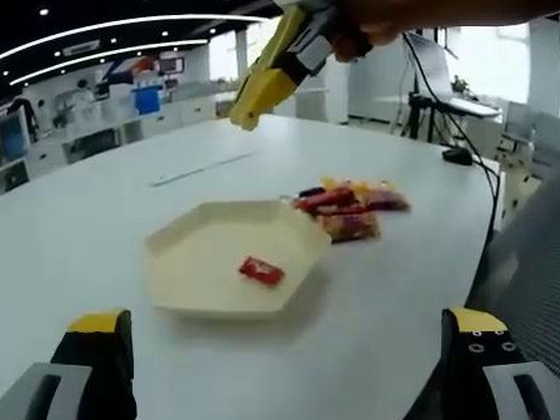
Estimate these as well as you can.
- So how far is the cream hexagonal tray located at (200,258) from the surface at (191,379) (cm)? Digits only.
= 15.9
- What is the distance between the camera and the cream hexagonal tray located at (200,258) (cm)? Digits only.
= 31.0
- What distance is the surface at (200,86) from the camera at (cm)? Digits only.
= 390.7
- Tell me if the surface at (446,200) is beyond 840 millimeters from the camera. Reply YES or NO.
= NO
